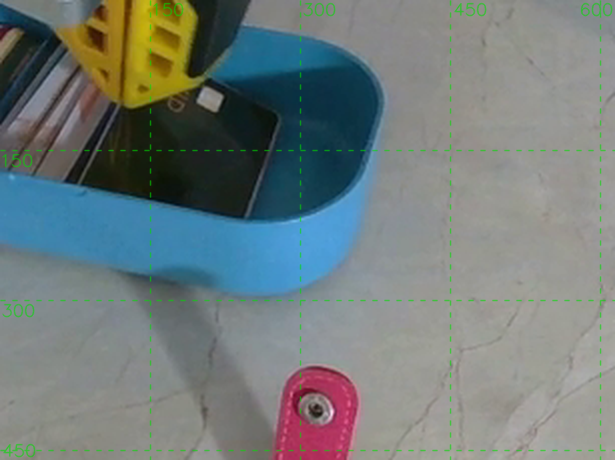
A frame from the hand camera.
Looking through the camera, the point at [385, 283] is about 289 mm away.
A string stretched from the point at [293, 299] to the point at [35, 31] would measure 157 mm.
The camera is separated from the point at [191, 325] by 273 mm.
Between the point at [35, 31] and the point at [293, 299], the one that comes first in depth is the point at [293, 299].
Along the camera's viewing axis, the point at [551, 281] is 292 mm out.
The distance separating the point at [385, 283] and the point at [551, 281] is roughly 64 mm.
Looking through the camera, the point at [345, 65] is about 307 mm away.
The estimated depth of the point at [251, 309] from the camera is 279 mm.
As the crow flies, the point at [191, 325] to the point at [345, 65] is 114 mm.
